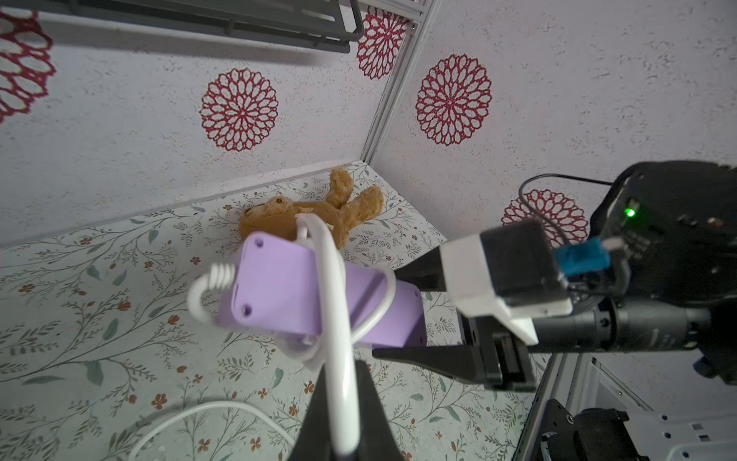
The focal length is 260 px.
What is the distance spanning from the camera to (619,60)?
1.545ft

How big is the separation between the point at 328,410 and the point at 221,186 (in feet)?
2.076

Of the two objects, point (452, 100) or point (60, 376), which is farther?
point (452, 100)

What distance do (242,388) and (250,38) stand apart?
1.534ft

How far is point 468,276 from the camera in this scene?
0.403ft

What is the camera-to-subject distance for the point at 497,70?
23.86 inches

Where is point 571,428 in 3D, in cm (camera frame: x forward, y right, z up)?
(46.6, 40.2, -34.0)

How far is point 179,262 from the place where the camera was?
1.518 feet

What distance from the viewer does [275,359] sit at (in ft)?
1.330

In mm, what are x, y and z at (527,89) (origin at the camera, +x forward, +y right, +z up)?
(577, 398, 292)

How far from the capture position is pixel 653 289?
0.153 m

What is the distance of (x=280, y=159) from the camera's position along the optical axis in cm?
68.4

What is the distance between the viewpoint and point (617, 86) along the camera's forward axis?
1.582 feet

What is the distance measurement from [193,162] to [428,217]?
0.677 m

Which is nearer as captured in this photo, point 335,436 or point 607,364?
point 335,436

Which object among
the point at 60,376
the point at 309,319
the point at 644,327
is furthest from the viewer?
the point at 60,376

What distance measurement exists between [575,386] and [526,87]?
24.30 inches

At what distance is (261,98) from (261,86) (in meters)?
0.023

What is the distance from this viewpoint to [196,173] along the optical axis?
545 mm

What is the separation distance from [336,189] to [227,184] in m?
0.260

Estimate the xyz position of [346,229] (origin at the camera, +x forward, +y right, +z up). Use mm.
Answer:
(532, -9, -2)

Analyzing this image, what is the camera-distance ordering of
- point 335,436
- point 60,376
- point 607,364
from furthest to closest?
point 607,364 → point 60,376 → point 335,436

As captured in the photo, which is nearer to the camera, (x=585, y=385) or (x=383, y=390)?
(x=383, y=390)
